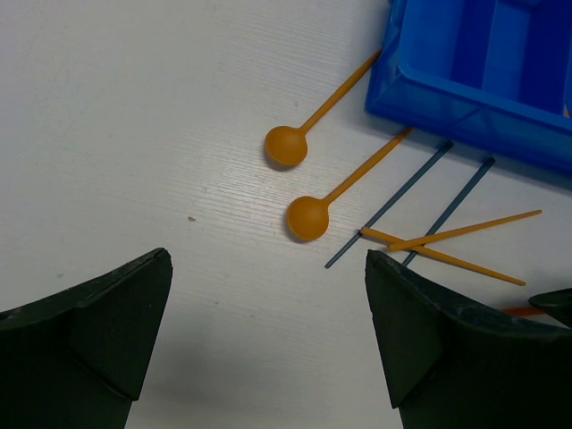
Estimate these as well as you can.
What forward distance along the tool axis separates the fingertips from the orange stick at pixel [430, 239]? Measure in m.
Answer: 0.123 meters
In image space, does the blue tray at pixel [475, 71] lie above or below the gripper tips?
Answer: above
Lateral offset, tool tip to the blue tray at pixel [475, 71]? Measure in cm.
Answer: 19.5 centimeters to the right
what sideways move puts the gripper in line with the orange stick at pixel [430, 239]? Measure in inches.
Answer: 6.1 inches to the right
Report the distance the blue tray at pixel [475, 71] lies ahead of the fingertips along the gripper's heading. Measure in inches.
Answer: 9.6 inches
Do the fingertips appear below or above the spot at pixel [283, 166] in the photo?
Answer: below
